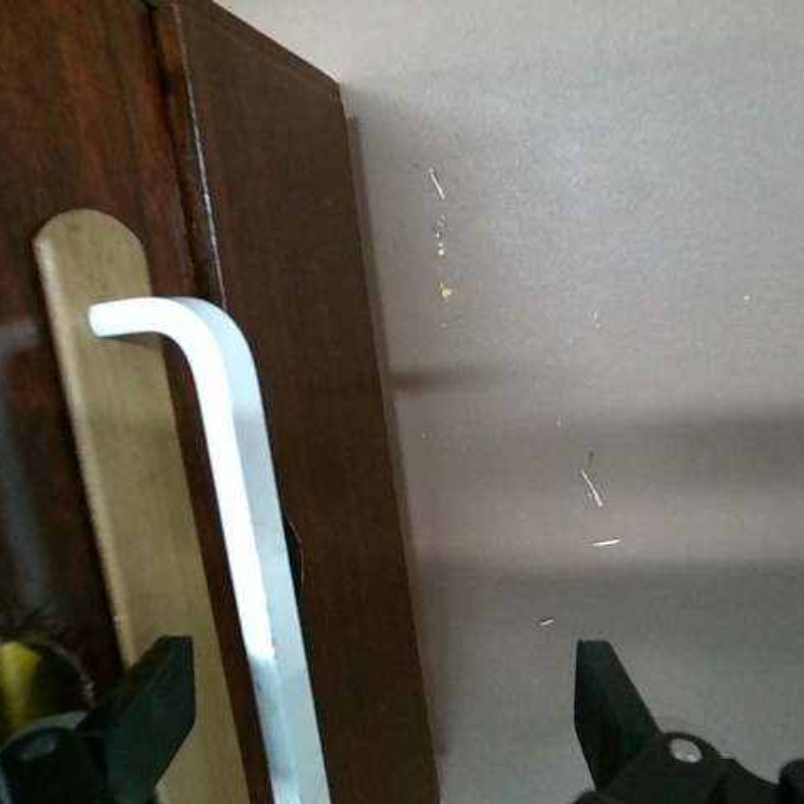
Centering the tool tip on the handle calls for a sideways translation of 0.035 m left.
